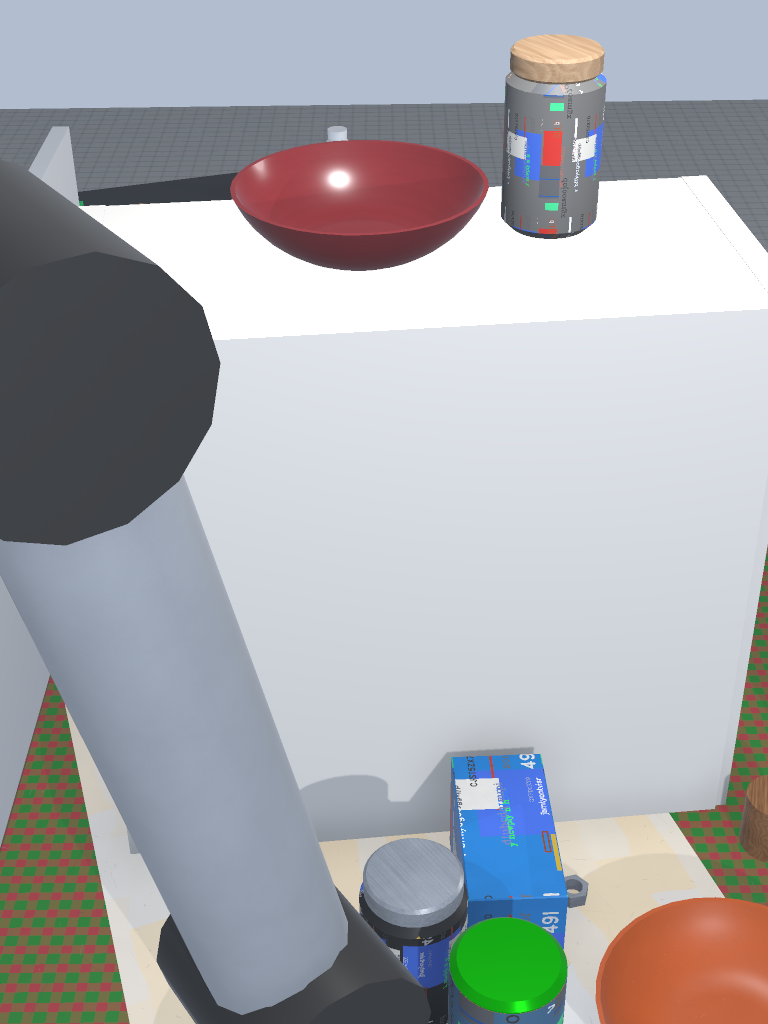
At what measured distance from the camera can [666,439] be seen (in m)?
0.89

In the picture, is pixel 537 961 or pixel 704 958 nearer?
pixel 537 961

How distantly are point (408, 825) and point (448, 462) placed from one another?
306mm

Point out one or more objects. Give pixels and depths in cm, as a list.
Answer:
- jar [417,910]: 85.6 cm
- box [507,840]: 94.3 cm

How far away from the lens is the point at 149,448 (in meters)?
0.51

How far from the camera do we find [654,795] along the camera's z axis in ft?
3.49

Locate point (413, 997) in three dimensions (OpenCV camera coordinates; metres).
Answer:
(0.016, 0.257, 0.776)

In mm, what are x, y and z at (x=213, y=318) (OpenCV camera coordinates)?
(-99, -112, 849)

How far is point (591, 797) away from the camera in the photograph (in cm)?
105.8

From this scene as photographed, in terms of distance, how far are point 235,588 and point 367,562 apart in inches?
3.34

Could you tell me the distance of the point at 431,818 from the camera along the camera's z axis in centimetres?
105.3

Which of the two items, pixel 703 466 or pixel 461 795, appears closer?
pixel 703 466

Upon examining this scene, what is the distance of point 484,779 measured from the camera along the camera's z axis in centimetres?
98.9

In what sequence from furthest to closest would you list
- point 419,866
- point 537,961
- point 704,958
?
point 704,958 > point 419,866 > point 537,961

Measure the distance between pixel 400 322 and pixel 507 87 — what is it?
17.7 centimetres

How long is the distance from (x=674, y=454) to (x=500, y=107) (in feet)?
14.99

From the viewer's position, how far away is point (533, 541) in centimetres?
92.6

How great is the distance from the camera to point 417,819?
105.2 cm
